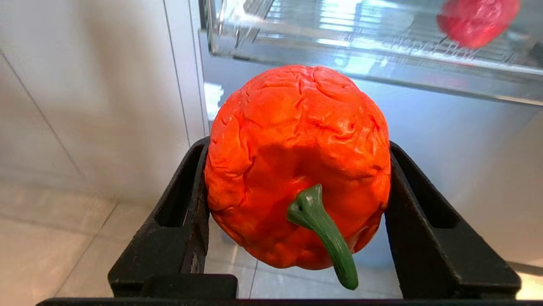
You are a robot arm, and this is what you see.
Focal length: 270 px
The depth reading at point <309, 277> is 37.2 inches.
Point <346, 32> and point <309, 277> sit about 31.2 inches from each other.
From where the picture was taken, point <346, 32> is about 18.9 inches away.
